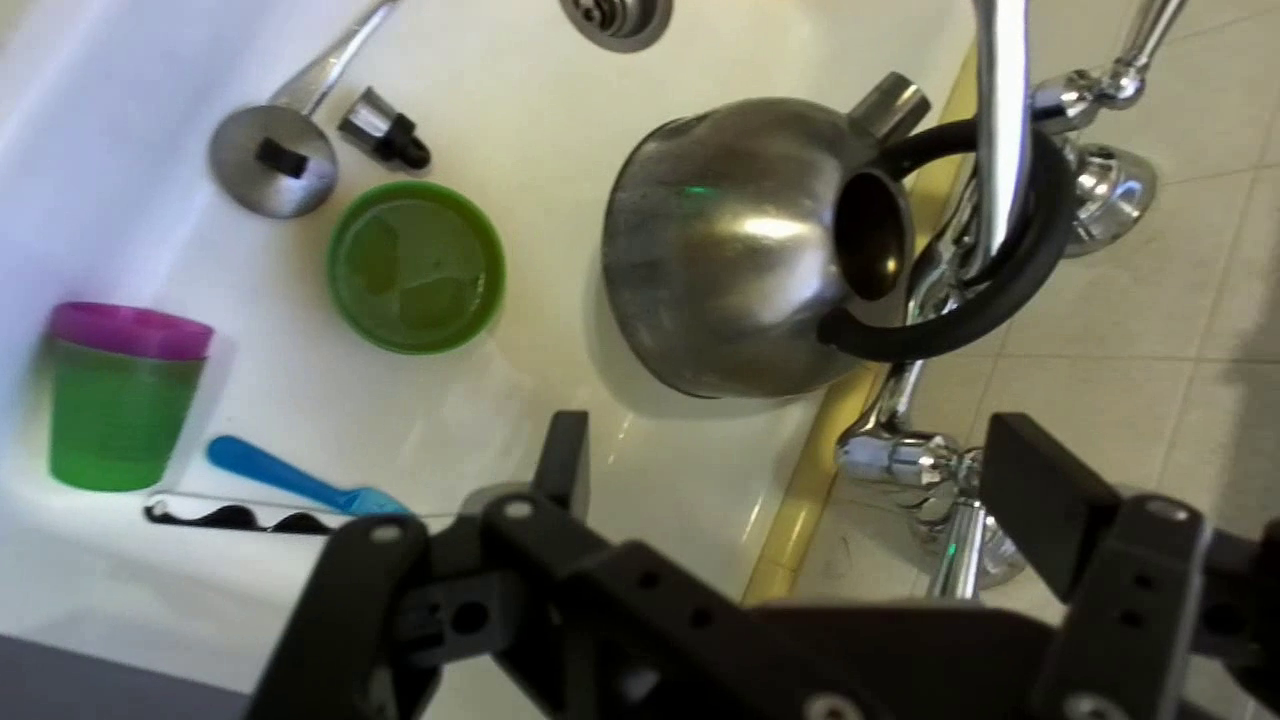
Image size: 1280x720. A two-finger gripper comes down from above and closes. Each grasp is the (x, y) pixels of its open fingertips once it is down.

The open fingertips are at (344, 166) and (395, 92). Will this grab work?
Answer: Yes

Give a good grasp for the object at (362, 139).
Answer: [[358, 165], [392, 98]]

